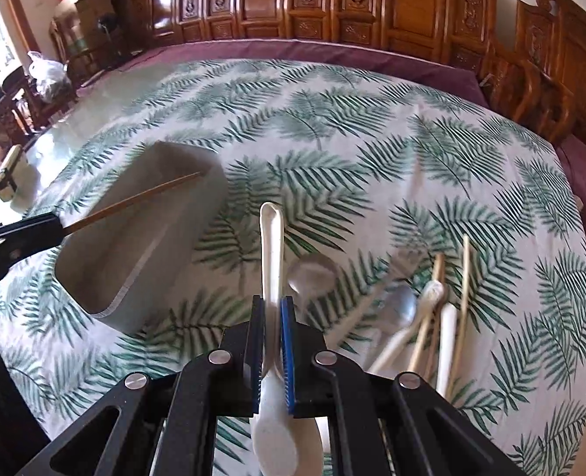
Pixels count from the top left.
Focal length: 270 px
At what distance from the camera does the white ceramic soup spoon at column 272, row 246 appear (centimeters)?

14.4 cm.

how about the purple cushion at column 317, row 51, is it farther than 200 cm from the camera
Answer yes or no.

No.

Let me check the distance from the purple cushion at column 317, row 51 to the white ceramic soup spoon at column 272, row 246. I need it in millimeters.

1024 mm.

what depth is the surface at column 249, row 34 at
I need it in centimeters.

106.8 cm.

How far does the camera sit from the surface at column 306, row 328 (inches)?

3.9 in.

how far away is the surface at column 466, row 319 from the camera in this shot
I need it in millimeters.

210 mm.

